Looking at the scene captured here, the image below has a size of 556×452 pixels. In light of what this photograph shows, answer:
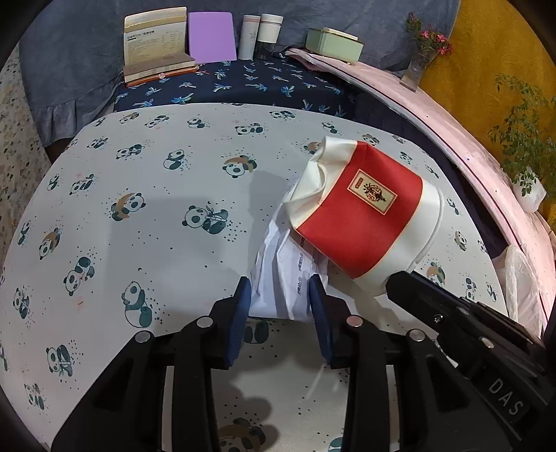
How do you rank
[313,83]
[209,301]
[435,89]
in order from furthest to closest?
[435,89] → [313,83] → [209,301]

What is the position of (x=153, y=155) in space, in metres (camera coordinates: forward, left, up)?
(0.195, 0.137, 0.076)

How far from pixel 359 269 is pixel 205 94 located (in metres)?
0.43

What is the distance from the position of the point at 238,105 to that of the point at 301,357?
32.6cm

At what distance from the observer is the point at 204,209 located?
0.17 metres

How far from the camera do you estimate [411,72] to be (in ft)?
2.24

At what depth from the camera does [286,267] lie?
0.12m

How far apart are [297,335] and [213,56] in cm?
76.7

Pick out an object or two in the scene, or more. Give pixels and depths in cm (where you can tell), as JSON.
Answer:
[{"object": "plant", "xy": [525, 139]}, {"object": "green box", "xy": [334, 42]}, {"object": "white plastic bag", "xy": [521, 278]}, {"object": "purple notebook", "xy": [210, 37]}, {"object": "flower vase", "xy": [417, 66], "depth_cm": 65.0}, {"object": "booklet", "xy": [156, 45]}]

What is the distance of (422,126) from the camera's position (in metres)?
0.38

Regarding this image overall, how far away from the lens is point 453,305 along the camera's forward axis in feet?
0.24

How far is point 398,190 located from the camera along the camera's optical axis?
4.11 inches

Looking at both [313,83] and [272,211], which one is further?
[313,83]

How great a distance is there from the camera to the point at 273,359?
110mm

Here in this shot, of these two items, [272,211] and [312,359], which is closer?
[312,359]

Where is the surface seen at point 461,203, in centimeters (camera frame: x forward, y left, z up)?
(26.6, -31.3, 3.8)

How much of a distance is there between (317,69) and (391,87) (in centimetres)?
27.0

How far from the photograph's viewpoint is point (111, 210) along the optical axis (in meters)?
0.15
